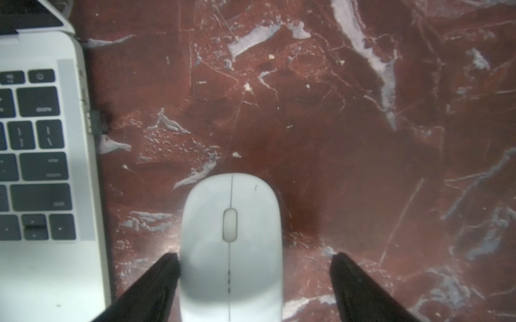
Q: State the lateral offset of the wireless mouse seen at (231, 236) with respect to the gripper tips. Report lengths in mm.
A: Probably 12mm left.
